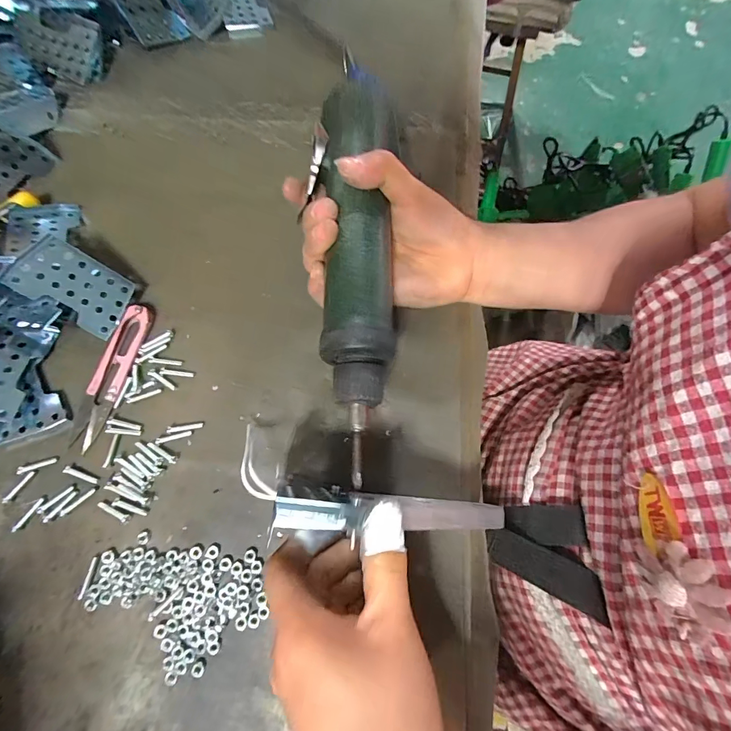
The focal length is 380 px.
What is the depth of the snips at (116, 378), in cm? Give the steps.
Edge pixels: (149, 305), (80, 453)
True span ≈ 11.2 cm
Span in the image = √((149 - 80)² + (453 - 305)²) = 163 px
Depth = focal length × true span / span in the image = 380 × 11.2 / 163 = 26.1 cm
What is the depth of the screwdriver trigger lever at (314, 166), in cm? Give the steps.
Edge pixels: (320, 122), (300, 221)
True span ≈ 6.3 cm
Span in the image = √((320 - 300)² + (221 - 122)²) = 101 px
Depth = focal length × true span / span in the image = 380 × 6.3 / 101 = 23.7 cm
